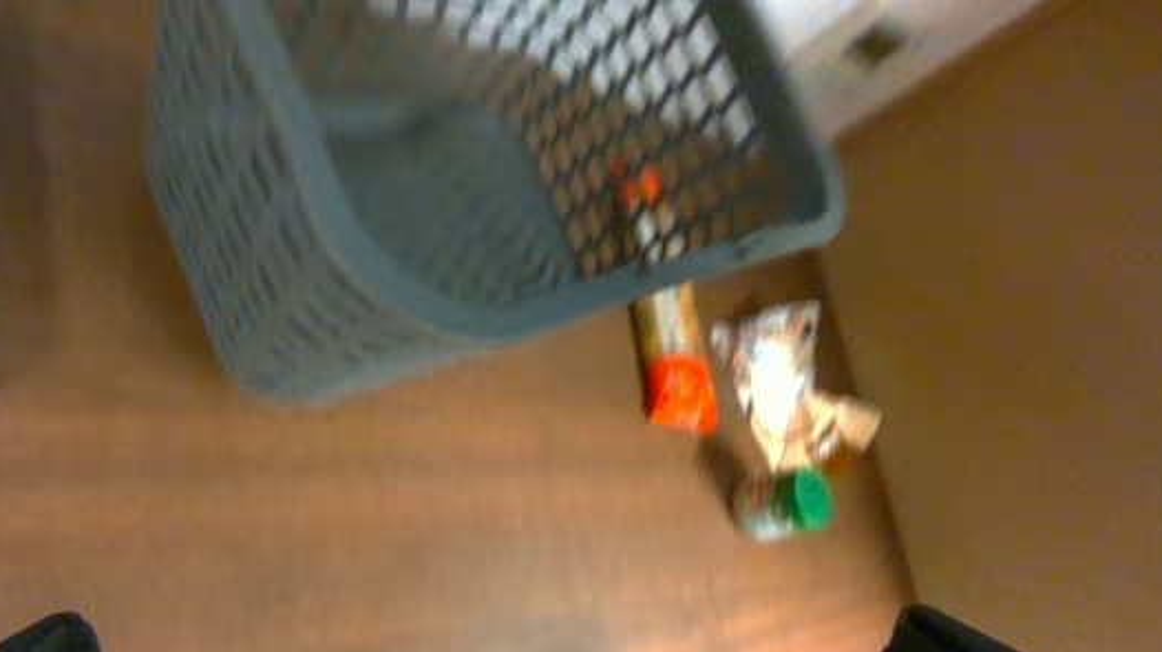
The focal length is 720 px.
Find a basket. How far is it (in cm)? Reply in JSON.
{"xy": [392, 135], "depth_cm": 61.9}
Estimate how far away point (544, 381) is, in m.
0.680
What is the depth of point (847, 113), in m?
1.013
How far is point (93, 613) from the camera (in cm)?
41.6
